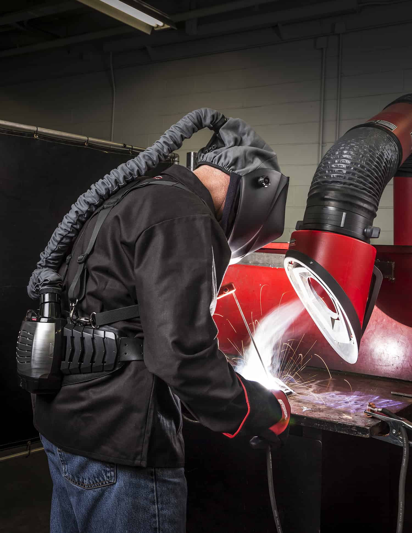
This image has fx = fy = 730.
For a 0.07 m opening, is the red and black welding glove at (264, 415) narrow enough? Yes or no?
no
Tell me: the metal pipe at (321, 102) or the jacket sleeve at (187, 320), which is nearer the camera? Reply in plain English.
Looking at the metal pipe at (321, 102) and the jacket sleeve at (187, 320), what sits nearer the lens is the jacket sleeve.
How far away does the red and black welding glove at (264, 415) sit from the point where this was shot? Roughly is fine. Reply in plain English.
From the lens, the red and black welding glove at (264, 415) is about 1.8 m away.
